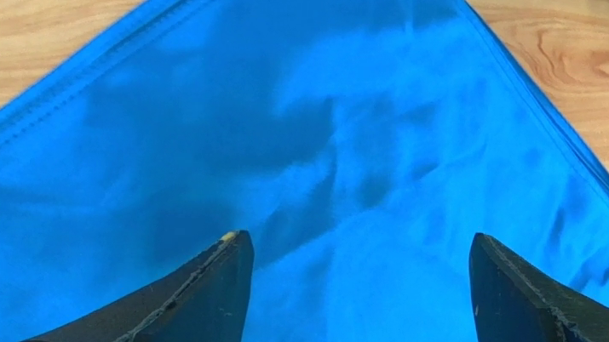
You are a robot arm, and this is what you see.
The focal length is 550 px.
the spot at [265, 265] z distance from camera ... 25.8 cm
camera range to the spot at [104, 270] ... 24.0 cm
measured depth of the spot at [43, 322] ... 23.3 cm
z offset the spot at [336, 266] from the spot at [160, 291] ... 16.2 cm
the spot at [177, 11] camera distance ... 25.9 cm
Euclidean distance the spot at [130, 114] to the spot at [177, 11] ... 5.2 cm
